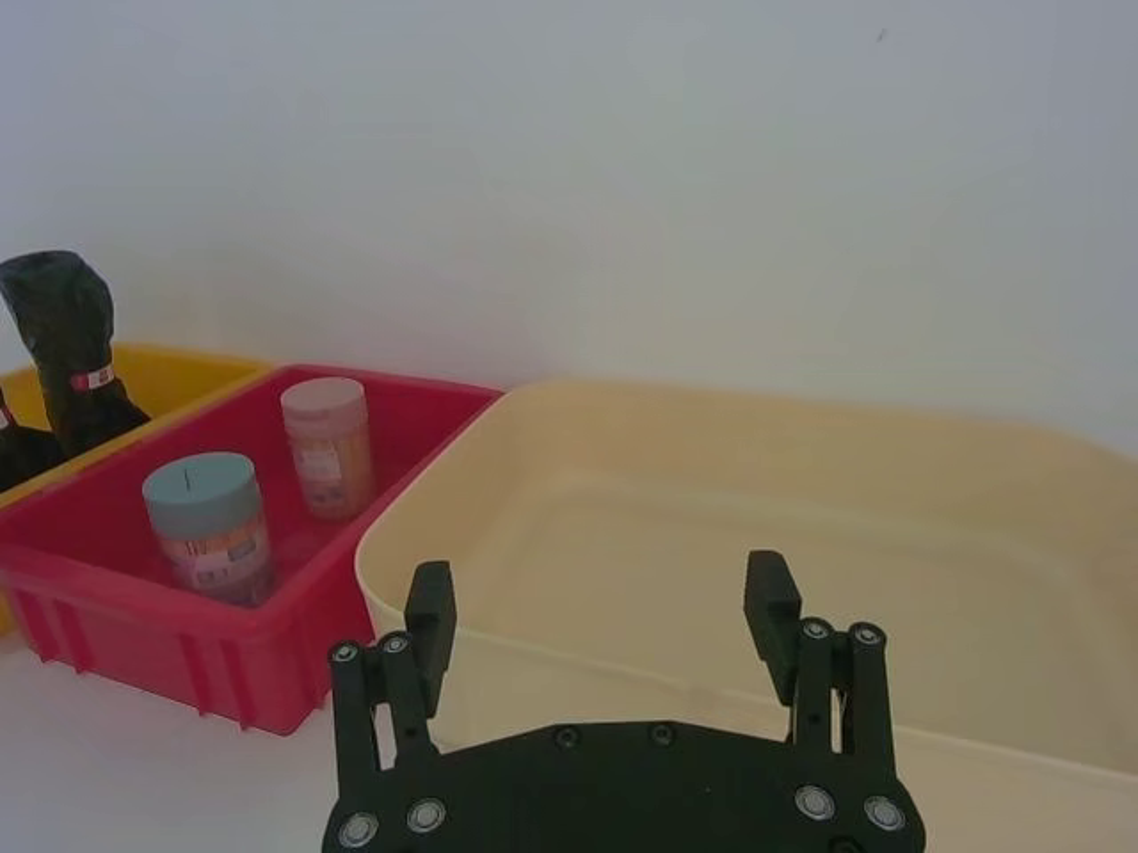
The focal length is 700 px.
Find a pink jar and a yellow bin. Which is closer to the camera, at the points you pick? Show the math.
Pink jar: at (326, 409), depth ≈ 41.3 cm
Yellow bin: at (171, 382), depth ≈ 54.1 cm
Compare the depths: 41.3 < 54.1
Closer: pink jar
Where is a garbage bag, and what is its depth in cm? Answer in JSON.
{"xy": [57, 297], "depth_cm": 40.4}
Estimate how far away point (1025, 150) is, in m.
0.34
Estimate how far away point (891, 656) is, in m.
0.34
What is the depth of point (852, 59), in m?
0.35
